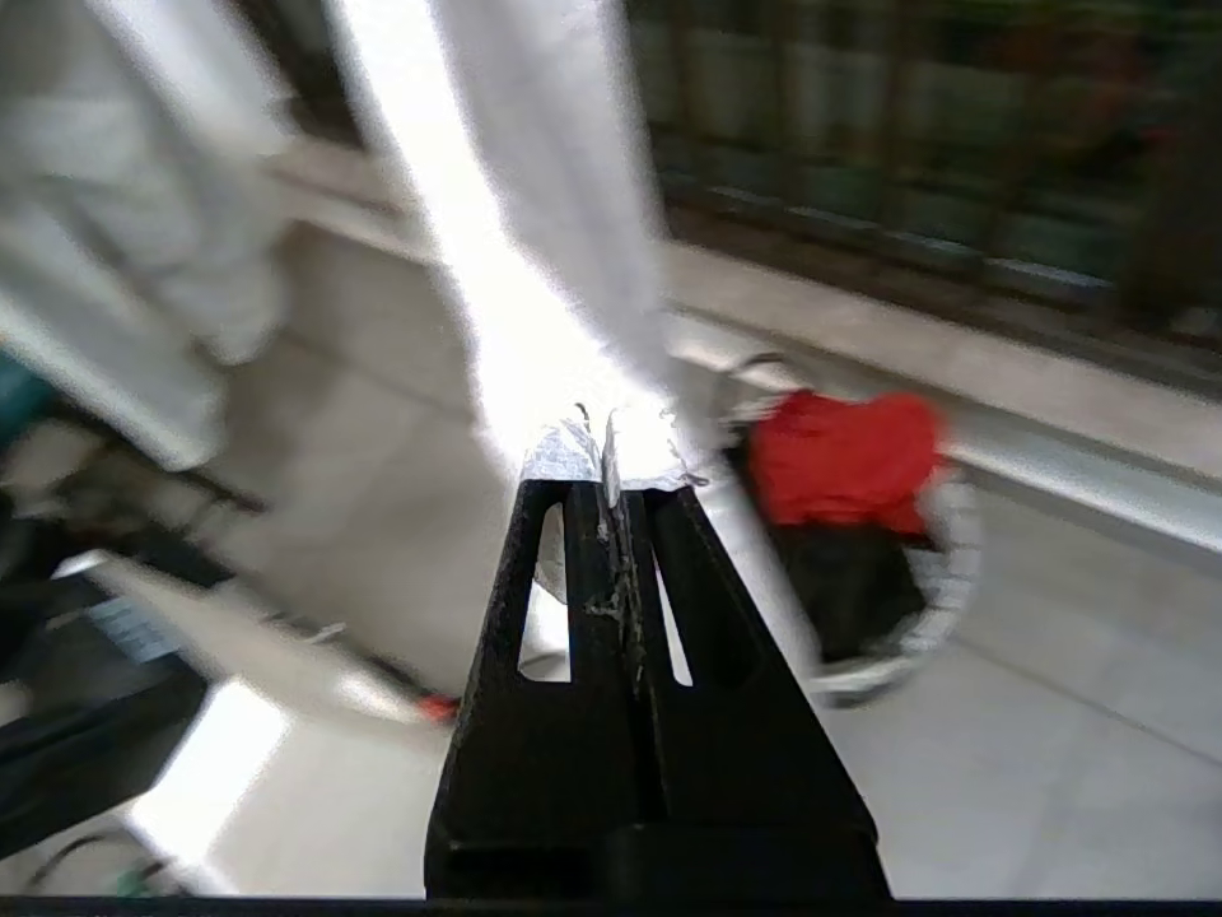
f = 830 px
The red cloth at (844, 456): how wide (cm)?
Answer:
13.8 centimeters
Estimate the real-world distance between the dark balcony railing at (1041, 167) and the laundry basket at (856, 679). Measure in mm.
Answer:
555 millimeters
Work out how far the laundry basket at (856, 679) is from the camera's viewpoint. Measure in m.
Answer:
0.840 meters
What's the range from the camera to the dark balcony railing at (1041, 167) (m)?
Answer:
0.839 meters
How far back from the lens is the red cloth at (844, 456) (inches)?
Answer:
36.6 inches
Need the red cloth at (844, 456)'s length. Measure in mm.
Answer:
200 millimeters
